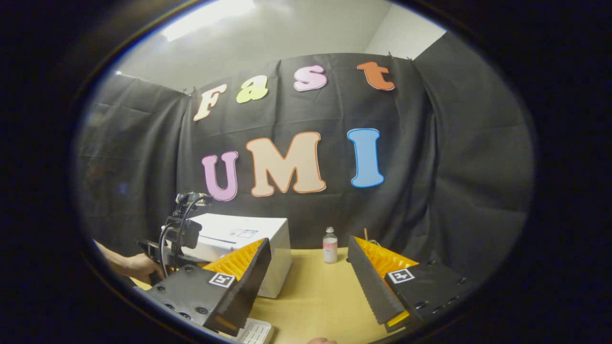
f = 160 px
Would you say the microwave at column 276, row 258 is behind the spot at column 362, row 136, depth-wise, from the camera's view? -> no
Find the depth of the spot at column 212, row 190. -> 79.1cm
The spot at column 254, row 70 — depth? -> 80.8cm
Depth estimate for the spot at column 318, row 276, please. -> 46.1cm
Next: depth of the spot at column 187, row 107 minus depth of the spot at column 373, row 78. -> 26.6cm
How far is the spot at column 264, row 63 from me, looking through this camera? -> 79.8cm
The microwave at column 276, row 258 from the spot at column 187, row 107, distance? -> 147.2cm
